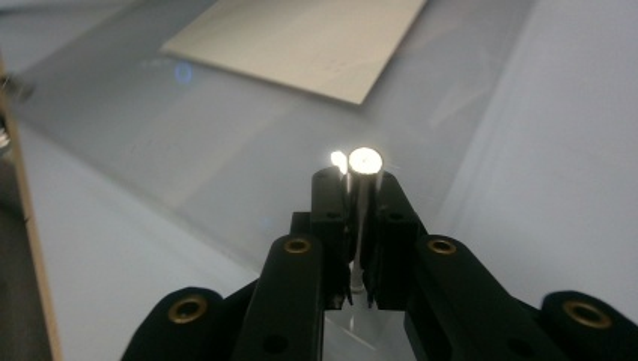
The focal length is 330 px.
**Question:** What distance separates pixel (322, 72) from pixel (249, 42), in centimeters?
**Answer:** 5.9 centimeters

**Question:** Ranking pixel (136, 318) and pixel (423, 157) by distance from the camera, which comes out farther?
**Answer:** pixel (423, 157)

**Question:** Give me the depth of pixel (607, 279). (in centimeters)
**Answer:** 11.6 centimeters

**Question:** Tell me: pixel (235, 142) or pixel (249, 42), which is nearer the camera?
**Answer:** pixel (235, 142)

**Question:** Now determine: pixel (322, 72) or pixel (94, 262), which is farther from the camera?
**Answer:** pixel (322, 72)

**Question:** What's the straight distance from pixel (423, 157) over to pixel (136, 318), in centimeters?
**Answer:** 13.6 centimeters

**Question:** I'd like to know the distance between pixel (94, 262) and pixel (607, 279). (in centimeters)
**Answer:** 19.7 centimeters

